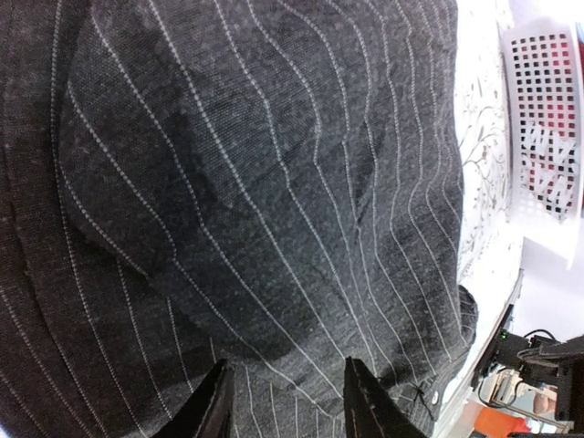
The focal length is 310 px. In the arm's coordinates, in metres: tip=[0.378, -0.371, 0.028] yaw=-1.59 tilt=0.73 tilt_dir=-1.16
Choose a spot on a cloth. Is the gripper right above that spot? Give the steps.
Cloth: pixel (228, 189)
Spot straight below the gripper: (271, 358)
Gap right in the picture ≈ -0.016 m
Gap up in the picture ≈ 0.061 m
Picture right, in the arm's axes = (cos(yaw), sin(yaw)) = (cos(-1.59), sin(-1.59)) = (-0.019, -1.000)
Picture up, in the arm's axes = (-sin(yaw), cos(yaw)) = (1.000, -0.019)
Move = gap right * picture right + gap up * picture up = -0.016 * (-0.019, -1.000) + 0.061 * (1.000, -0.019) = (0.061, 0.015) m
Target = tip + move = (0.378, -0.371) + (0.061, 0.015) = (0.439, -0.356) m
Distance to move = sqrt(0.061^2 + 0.015^2) = 0.063 m
Lined up (within 0.02 m)? 0.063 >= 0.02, so no
